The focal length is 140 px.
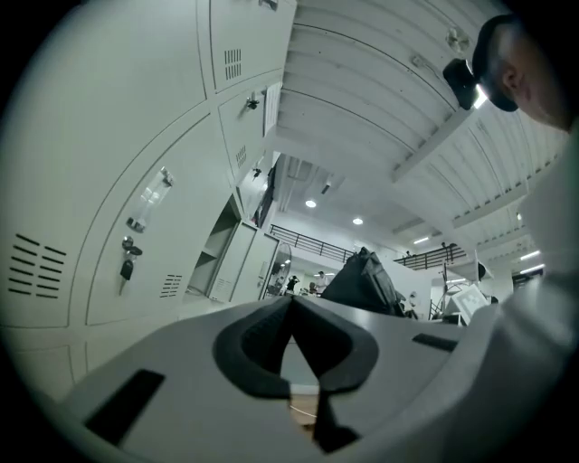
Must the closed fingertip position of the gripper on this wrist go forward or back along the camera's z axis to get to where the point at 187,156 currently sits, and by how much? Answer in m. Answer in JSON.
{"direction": "forward", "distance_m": 0.096}

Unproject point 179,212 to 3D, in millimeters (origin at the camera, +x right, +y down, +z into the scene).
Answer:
(-233, -39, 240)

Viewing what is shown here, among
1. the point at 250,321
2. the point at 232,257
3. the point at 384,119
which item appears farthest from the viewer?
the point at 384,119

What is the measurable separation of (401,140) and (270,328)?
6.726 ft

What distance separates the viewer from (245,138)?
39.8 centimetres

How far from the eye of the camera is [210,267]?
0.628 metres

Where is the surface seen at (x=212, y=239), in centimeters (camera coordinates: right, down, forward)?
(-41.9, 4.6, 67.3)

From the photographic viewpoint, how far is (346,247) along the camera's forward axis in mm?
6139

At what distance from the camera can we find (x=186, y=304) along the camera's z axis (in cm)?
37.7

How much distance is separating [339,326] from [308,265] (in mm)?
5918

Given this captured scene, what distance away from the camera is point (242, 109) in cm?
29.7

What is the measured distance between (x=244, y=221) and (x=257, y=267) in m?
0.255

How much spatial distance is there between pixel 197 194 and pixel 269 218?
5496 millimetres

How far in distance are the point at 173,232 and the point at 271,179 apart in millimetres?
4935

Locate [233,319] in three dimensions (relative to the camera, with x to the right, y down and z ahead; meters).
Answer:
(-0.031, 0.050, 0.065)

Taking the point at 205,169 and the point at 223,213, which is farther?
the point at 223,213

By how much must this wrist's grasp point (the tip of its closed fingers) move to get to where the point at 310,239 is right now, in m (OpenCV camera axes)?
(0.906, 0.337, 5.976)

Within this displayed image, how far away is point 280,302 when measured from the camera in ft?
0.308

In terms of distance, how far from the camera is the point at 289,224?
6.202 m

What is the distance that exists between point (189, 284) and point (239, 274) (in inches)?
10.61

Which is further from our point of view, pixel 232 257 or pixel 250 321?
pixel 232 257

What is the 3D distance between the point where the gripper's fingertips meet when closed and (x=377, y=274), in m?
0.178

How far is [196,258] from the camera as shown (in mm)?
365

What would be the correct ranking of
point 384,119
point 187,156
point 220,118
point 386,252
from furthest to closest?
1. point 386,252
2. point 384,119
3. point 220,118
4. point 187,156

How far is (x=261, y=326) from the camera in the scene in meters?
0.068

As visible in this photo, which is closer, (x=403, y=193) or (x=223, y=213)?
(x=223, y=213)

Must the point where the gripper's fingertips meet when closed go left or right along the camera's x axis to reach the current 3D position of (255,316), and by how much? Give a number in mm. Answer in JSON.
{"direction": "left", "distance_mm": 28}
